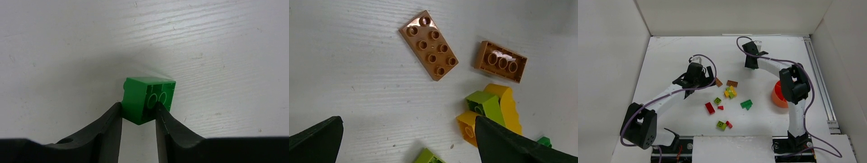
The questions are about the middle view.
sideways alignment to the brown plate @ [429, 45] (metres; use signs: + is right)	0.02
